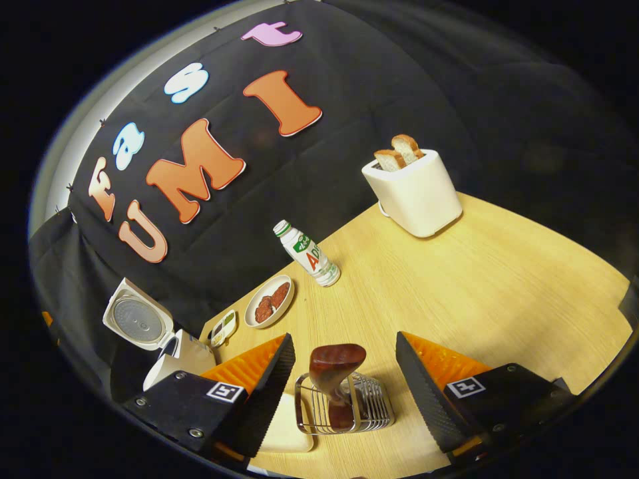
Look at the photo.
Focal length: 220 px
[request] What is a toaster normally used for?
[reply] It is used for browning slices of bread with heat.
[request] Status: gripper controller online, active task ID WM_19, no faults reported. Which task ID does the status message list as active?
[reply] WM_19
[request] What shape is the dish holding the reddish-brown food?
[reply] Oval or round
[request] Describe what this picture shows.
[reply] A fisheye view from a gripper shows a wooden table with kitchen appliances, food and a bottle in front of a black curtain decorated with colourful letters.
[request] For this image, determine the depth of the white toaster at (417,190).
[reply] roughly 34.4 centimetres
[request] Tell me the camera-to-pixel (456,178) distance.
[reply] roughly 70.2 centimetres
